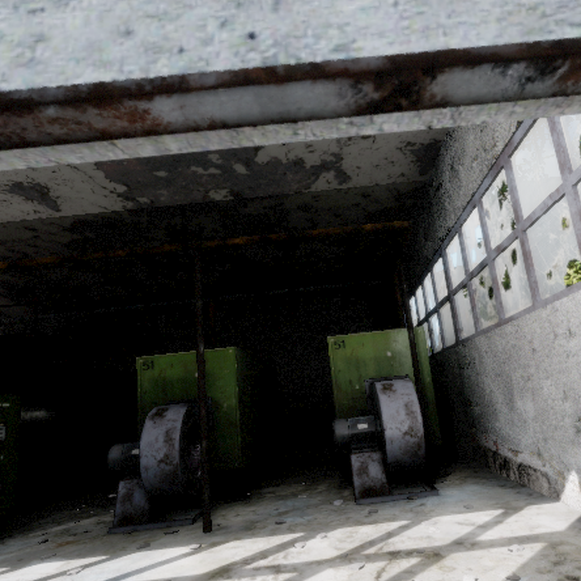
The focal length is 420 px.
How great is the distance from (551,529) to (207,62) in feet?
18.5

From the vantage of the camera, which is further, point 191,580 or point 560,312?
point 560,312

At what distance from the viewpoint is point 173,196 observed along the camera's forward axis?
1069 centimetres

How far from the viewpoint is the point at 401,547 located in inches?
175

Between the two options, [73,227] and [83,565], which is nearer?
[83,565]

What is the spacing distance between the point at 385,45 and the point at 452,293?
31.3 ft

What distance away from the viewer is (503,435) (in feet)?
23.0

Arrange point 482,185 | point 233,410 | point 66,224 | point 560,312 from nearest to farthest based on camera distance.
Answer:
point 560,312 → point 482,185 → point 233,410 → point 66,224

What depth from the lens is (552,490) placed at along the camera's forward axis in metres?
5.37

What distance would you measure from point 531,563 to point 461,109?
14.7 feet

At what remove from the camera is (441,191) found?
9426 mm

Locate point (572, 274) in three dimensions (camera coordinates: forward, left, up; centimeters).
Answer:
(1225, -892, 51)

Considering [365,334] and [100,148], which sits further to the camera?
[365,334]

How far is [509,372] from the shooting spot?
6502mm

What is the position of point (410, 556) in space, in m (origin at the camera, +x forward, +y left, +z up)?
(4.17, -1.27, -2.81)

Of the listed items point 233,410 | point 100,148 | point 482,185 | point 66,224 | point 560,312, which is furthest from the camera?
point 66,224

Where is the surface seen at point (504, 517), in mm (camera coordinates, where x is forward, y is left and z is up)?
(4924, -2740, -2901)

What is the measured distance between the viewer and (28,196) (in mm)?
10358

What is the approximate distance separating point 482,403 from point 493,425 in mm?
604

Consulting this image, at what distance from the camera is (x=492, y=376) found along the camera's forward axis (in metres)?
7.26

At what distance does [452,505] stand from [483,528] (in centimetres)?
113

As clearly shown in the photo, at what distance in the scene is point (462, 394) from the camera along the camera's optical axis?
30.2 ft

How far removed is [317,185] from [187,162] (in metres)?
3.06
